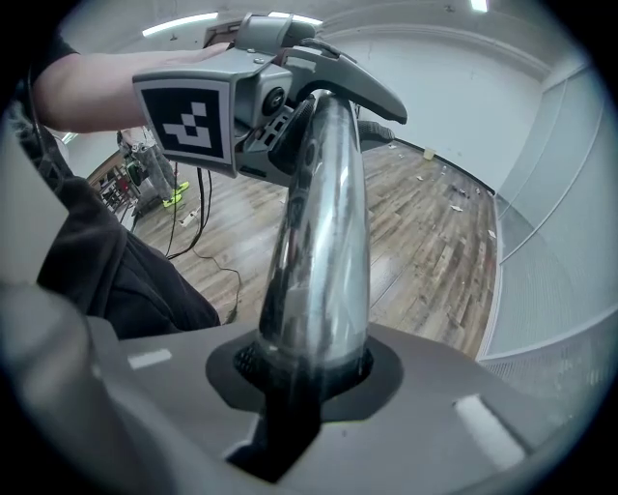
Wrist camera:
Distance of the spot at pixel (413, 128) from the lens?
Seen from the camera, the spot at pixel (413, 128) lies at a depth of 95.2 in.
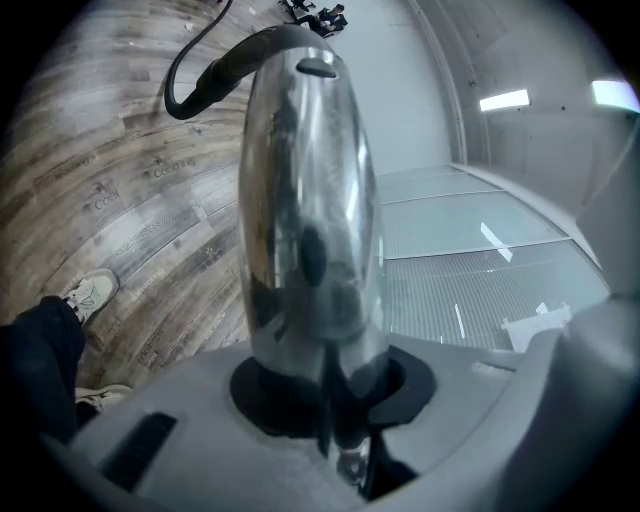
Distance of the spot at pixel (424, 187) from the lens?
Seen from the camera, the spot at pixel (424, 187) lies at a depth of 75.4 in.
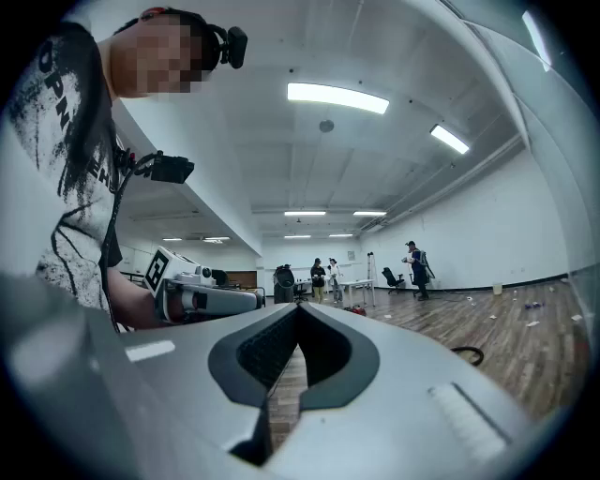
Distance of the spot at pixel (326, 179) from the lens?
Seen from the camera, the spot at pixel (326, 179) lies at a depth of 153.5 in.
